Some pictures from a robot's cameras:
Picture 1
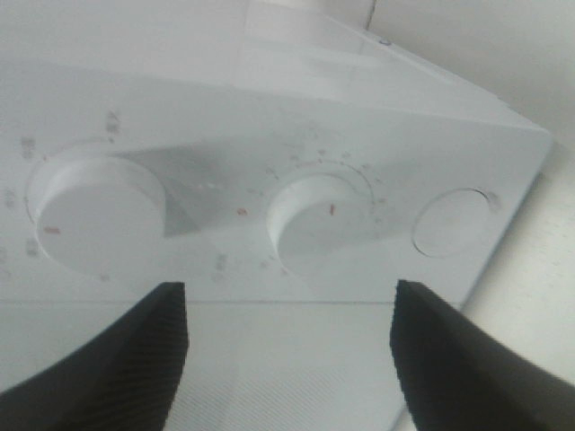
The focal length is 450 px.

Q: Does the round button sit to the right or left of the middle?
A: Left.
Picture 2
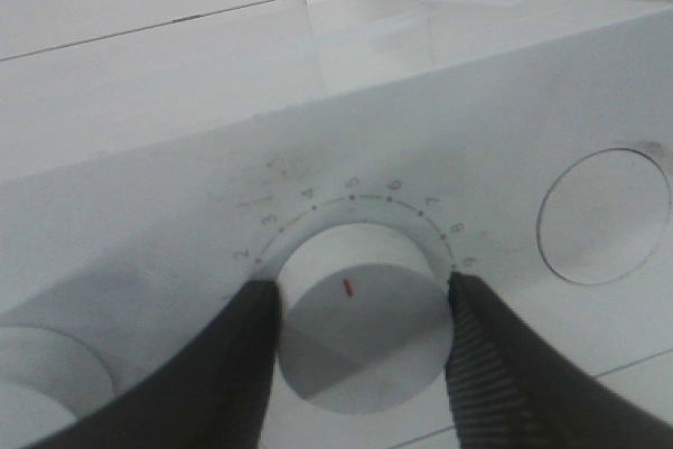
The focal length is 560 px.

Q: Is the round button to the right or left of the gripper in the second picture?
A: Right.
